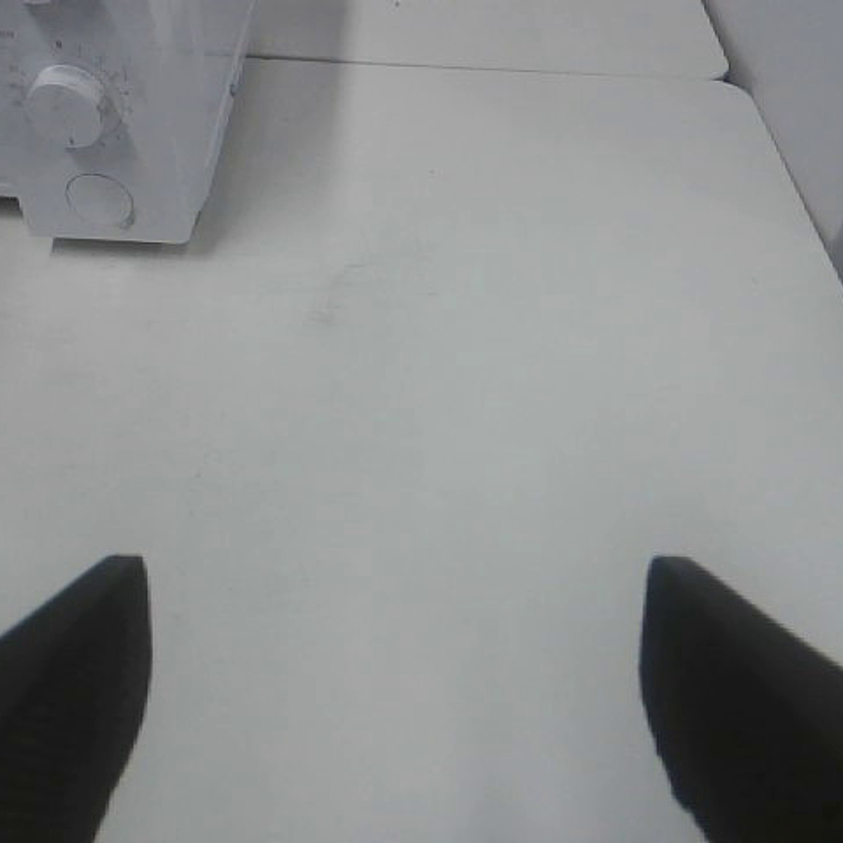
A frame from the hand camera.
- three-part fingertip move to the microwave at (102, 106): Left: 6 inches / up: 2 inches / forward: 14 inches
